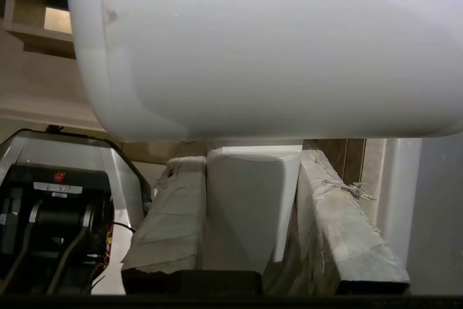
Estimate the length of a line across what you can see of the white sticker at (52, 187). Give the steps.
True span ≈ 11.9 cm
Edge pixels: (33, 185), (81, 190)
Apparent span = √((81 - 33)² + (190 - 185)²) = 48 px
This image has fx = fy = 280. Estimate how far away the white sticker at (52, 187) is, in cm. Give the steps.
Depth = focal length · true span / apparent span = 280 · 11.9 / 48 = 69.4 cm
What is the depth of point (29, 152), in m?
0.694
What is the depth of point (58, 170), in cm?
70.7
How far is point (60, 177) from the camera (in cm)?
71.2
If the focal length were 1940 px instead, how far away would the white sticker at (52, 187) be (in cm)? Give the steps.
Depth = focal length · true span / apparent span = 1940 · 11.9 / 48 = 481.0 cm
